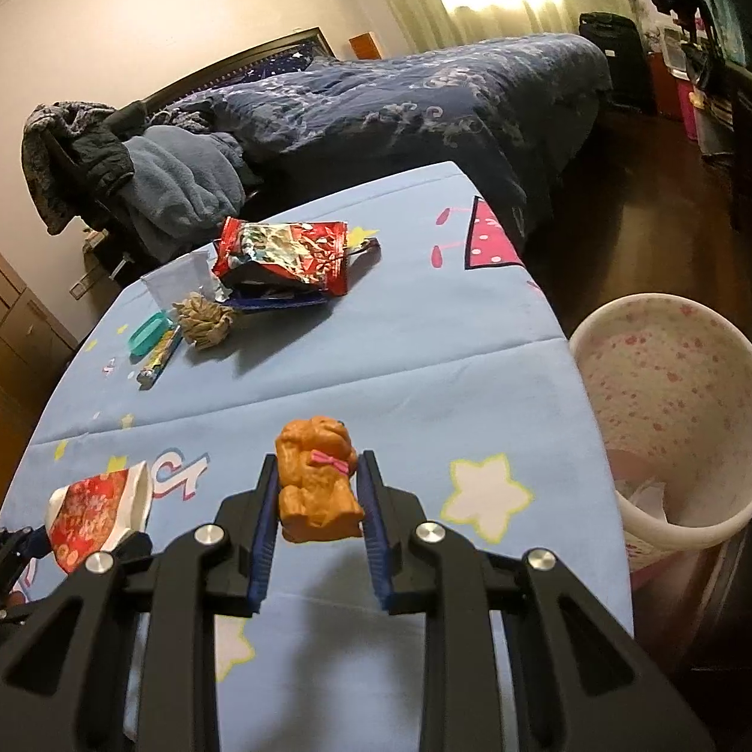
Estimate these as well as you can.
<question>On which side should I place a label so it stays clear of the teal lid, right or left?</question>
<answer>Right.</answer>
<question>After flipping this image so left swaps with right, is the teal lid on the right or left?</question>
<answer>Right.</answer>
